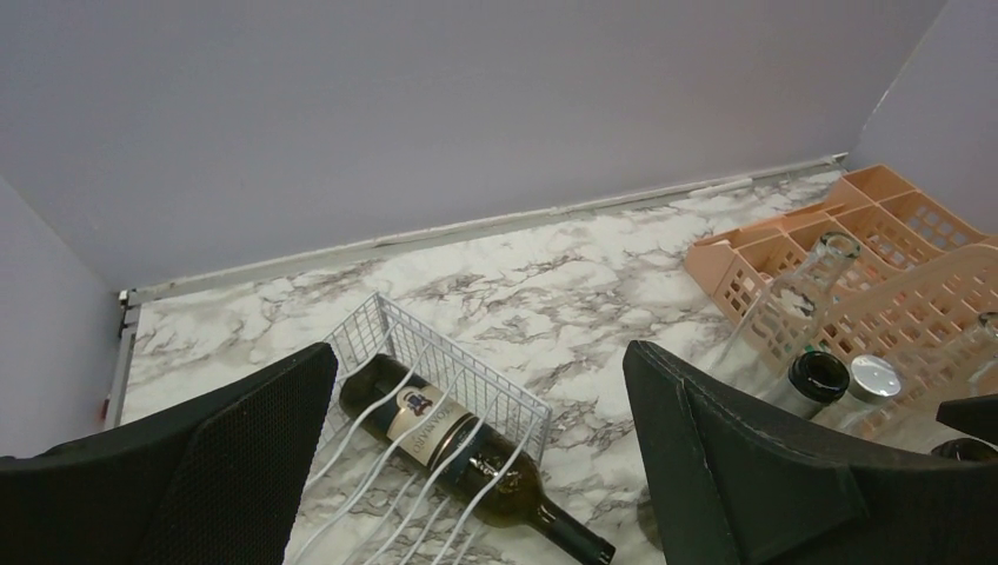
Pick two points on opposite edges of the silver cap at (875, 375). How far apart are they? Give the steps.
Actual span ≈ 3.3 cm
Opposite edges: (873, 403), (877, 356)
Span in the image = sqrt((877 - 873)^2 + (403 - 356)^2) = 47 px
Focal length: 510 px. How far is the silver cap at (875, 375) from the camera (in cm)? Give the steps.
Distance from the camera = focal length * actual span / span in the image = 510 * 3.3 / 47 = 35.8 cm
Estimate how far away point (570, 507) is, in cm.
50.6
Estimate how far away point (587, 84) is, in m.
0.644
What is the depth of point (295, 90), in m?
0.544
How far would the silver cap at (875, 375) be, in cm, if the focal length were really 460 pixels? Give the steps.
Distance from the camera = focal length * actual span / span in the image = 460 * 3.3 / 47 = 32.3 cm
